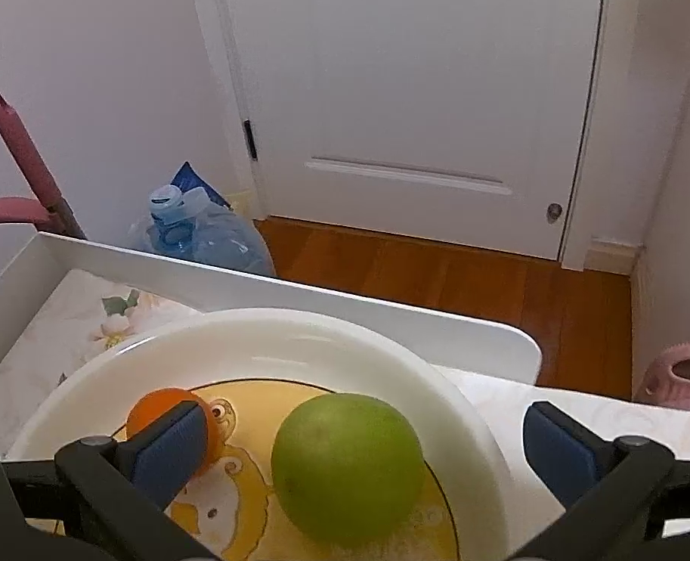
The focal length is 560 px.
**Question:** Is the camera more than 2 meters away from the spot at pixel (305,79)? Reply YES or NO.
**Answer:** NO.

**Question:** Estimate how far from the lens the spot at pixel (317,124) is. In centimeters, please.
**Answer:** 123.4 centimeters or so.

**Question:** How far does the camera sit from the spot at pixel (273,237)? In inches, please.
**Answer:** Estimated at 57.0 inches.

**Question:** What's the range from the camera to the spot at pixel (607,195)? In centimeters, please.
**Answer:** About 111.6 centimeters from the camera.

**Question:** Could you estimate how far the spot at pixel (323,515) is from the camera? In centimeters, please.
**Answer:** It's roughly 16.9 centimeters from the lens.

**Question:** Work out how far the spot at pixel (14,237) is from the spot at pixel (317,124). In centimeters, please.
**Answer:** ~70.8 centimeters

